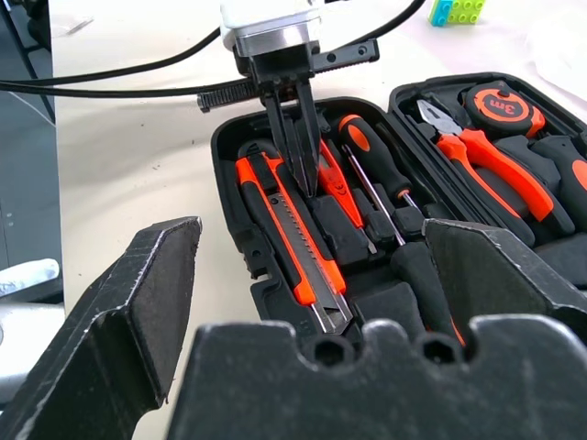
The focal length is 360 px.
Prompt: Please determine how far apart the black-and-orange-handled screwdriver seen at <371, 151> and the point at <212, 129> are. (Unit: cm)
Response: Around 13.6 cm.

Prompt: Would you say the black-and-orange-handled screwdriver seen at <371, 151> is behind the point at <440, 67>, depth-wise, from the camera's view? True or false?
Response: false

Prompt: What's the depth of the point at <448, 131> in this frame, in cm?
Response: 28.5 cm or so.

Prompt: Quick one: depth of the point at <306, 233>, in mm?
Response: I'd say 223 mm.

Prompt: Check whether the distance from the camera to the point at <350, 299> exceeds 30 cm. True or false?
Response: false

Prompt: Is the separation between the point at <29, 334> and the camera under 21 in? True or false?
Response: true

